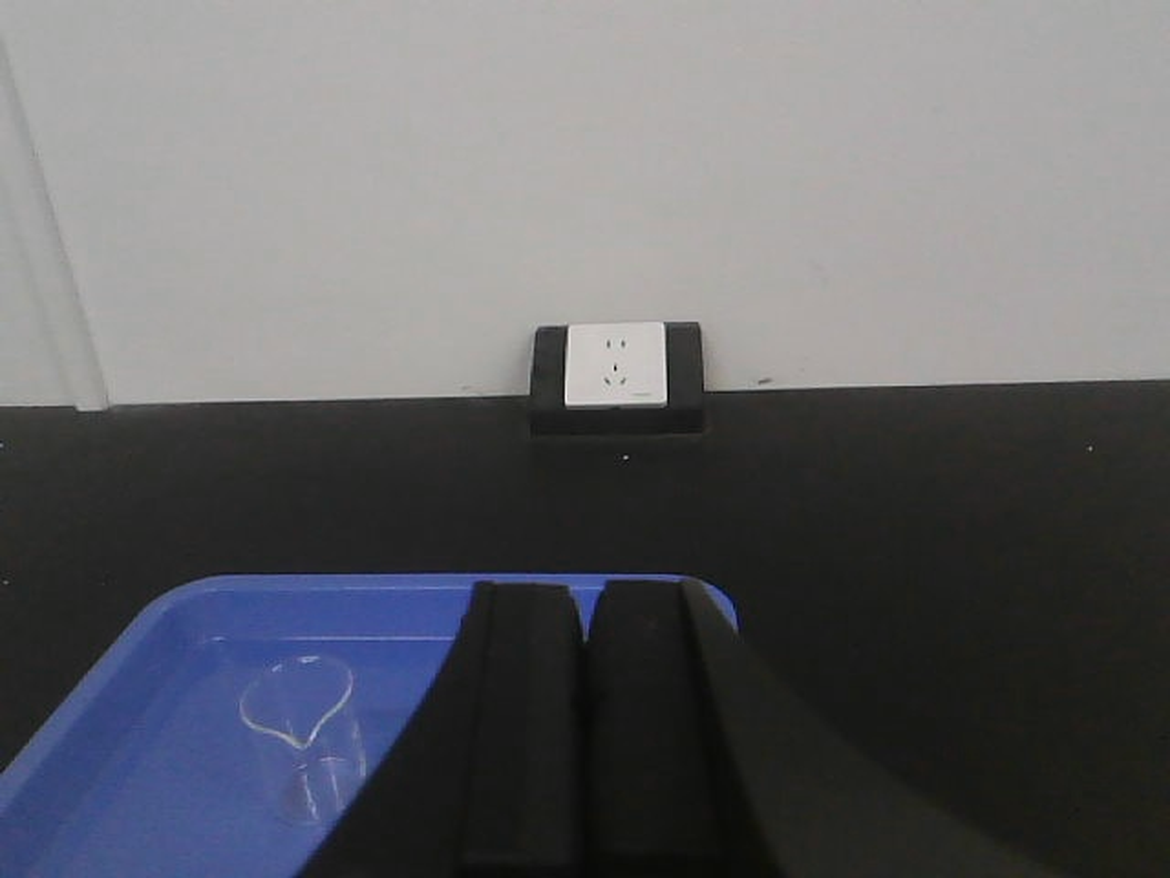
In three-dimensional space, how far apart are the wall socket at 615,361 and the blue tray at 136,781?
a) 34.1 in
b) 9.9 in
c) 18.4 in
c)
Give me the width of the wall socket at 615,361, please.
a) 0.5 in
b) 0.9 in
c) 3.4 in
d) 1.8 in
c)
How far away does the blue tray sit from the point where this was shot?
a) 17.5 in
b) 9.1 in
a)
